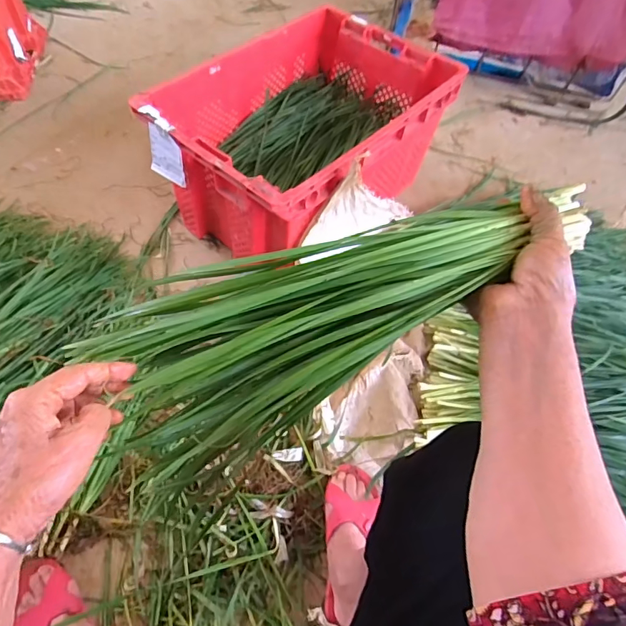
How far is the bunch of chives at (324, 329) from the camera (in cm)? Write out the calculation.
Opposite edges: (128, 445), (509, 200)
Real size ≈ 39.7 cm
Apparent size = √((509 - 128)² + (445 - 200)²) = 453 px
Focal length ≈ 460 px
Distance = focal length × real size / apparent size = 460 × 39.7 / 453 = 40.3 cm
